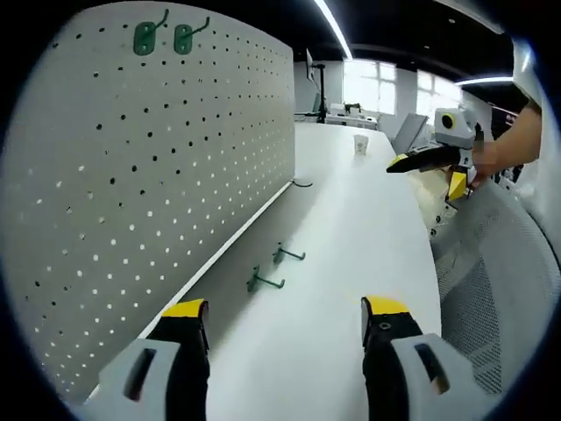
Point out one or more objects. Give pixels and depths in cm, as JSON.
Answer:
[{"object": "white table", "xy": [368, 228], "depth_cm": 33.2}, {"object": "pegboard", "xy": [158, 167], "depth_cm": 15.5}]

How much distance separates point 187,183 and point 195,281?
142 millimetres

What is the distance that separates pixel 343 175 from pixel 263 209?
0.960 ft

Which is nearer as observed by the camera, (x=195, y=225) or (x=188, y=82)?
(x=188, y=82)

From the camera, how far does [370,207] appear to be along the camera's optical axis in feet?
1.286

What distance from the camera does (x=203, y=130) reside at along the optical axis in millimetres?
197

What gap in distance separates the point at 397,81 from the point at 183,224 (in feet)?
21.067

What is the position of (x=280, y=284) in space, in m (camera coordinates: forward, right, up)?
(0.237, -0.005, -0.094)

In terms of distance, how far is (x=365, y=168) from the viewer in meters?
0.602

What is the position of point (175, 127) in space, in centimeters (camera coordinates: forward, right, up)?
(16.0, -11.6, 9.4)

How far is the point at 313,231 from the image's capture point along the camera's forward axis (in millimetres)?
329

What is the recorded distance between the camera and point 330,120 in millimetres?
3180

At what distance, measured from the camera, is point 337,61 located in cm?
399.4

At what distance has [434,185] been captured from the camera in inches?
97.09

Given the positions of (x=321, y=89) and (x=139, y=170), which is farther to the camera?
(x=321, y=89)

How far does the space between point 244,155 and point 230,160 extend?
3.3 centimetres

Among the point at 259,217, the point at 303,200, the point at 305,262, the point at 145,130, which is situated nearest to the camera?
the point at 145,130

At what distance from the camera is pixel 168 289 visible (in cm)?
19.3
